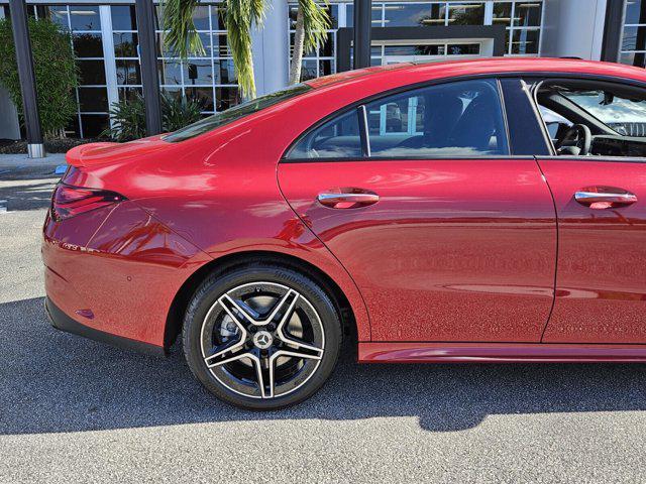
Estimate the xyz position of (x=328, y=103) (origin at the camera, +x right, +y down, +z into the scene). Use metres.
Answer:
(0.03, -0.67, 2.71)

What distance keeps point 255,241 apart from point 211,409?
918 mm

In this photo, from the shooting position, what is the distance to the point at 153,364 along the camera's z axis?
328 cm

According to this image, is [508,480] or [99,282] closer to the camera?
[508,480]

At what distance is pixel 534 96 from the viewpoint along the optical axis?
9.02 ft

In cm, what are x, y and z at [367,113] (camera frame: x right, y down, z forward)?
(22, -62, 271)

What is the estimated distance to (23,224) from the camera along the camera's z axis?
22.2ft

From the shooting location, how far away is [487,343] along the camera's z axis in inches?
107

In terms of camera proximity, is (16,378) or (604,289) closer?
(604,289)

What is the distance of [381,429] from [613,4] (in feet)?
31.7

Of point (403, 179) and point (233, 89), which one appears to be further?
point (233, 89)

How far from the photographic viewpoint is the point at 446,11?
661 inches

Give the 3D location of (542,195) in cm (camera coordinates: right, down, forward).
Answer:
(101, -21, 256)

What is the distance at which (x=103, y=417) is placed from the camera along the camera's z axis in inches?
108

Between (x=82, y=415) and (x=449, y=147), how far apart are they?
223cm

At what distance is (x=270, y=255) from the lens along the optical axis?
263 centimetres

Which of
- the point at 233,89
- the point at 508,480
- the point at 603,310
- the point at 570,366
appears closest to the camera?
the point at 508,480

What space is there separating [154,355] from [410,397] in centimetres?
132

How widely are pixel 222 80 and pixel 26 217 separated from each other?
37.8ft

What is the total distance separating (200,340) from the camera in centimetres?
269

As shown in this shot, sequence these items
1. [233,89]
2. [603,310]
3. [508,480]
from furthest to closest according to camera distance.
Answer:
[233,89] → [603,310] → [508,480]

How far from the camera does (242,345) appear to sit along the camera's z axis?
2.72 metres

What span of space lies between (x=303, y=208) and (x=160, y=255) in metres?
0.70
